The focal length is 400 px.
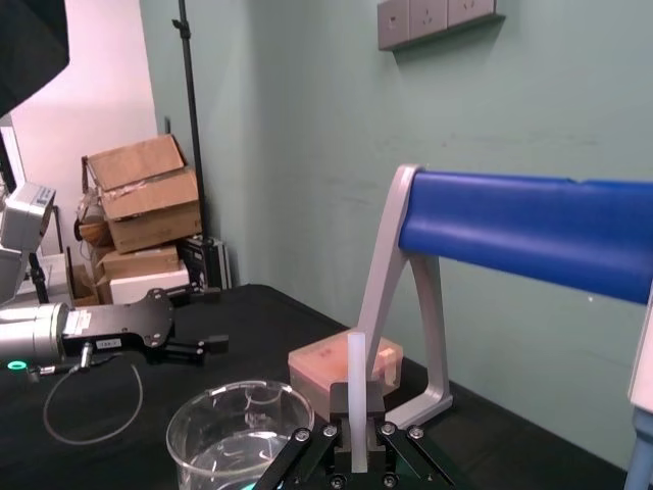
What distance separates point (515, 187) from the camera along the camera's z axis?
280 mm

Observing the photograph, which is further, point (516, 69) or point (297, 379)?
point (516, 69)

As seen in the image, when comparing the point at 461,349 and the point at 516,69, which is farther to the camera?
the point at 461,349

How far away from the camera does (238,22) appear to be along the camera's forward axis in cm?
135.9

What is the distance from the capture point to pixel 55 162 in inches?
86.07

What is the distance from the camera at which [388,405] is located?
18.36 inches

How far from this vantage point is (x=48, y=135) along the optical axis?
7.021ft

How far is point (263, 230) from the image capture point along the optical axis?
148.8cm

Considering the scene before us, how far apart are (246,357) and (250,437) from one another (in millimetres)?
275

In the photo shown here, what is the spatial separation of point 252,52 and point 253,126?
23.4 cm

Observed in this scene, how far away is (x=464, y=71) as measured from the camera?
2.332ft

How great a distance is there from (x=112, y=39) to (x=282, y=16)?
1569 mm

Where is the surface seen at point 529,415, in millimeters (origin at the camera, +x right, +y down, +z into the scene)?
(361, 300, 726)

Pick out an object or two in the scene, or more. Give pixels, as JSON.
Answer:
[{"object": "rod", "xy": [355, 384]}]

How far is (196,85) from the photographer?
1.773 metres

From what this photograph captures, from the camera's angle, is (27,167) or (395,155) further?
(27,167)

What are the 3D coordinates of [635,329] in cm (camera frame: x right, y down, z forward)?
(43.3, 11.1, 56.6)

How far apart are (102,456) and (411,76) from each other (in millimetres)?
796
